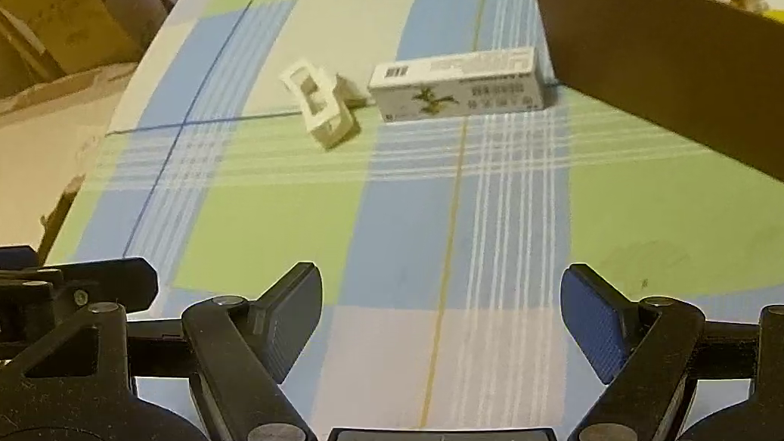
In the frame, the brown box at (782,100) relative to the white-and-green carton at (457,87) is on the right.
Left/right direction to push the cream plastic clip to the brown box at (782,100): right.
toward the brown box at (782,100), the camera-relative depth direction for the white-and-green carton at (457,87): closer
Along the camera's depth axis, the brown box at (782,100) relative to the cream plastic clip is closer.
